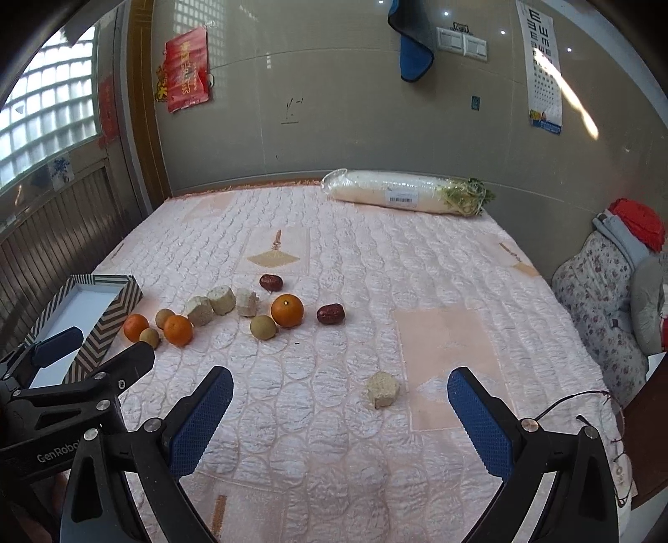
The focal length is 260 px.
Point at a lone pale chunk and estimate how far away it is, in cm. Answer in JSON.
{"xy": [382, 389], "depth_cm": 19.0}
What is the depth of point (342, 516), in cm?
12.8
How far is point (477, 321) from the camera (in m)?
0.255
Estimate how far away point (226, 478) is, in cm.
14.5
